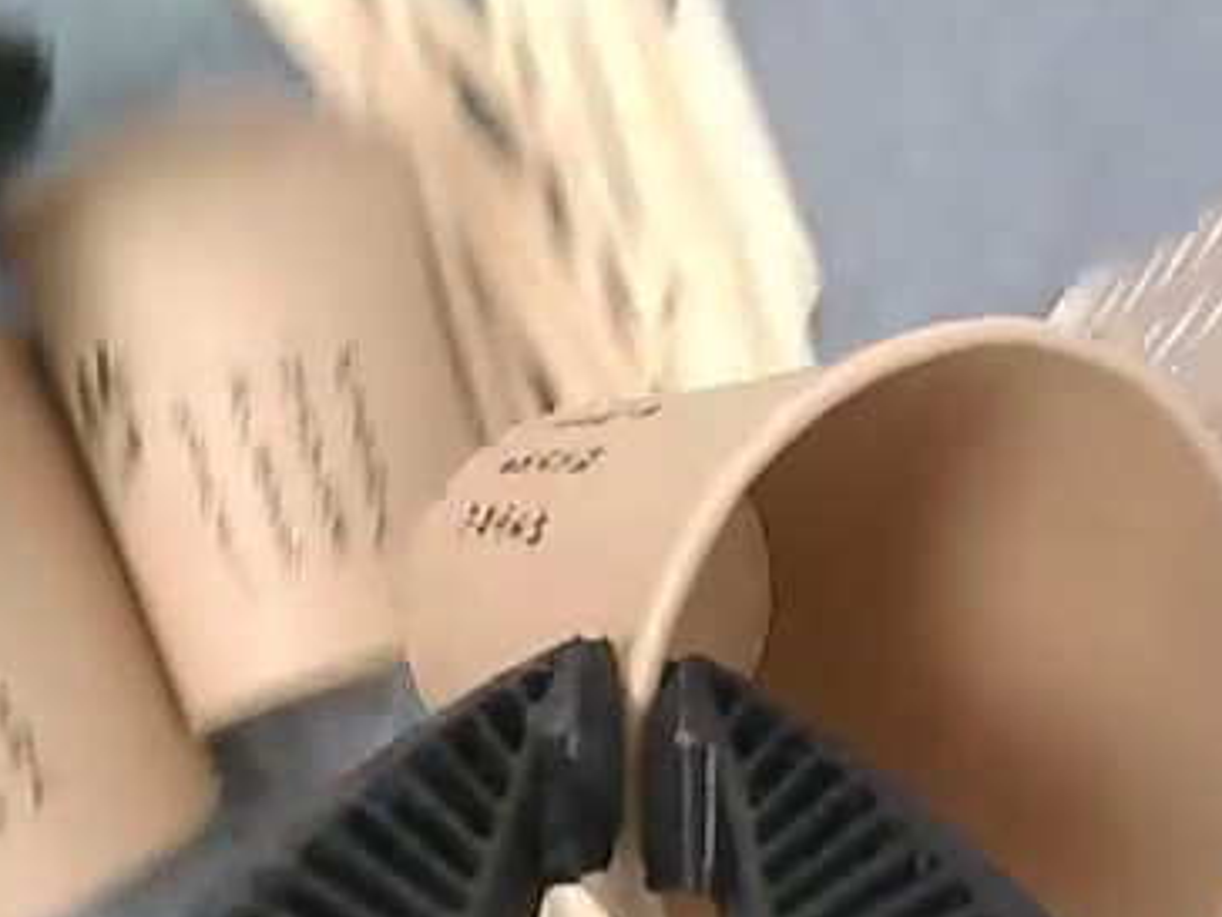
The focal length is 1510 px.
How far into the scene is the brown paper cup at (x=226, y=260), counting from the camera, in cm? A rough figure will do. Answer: 24
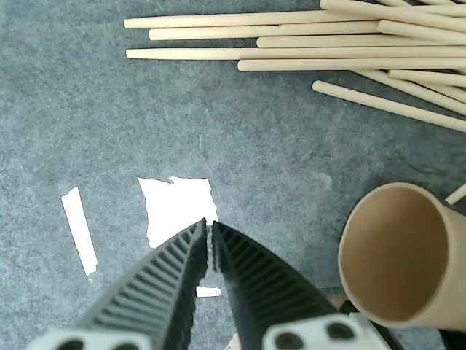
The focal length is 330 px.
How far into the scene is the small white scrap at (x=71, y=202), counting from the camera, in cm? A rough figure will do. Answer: 21
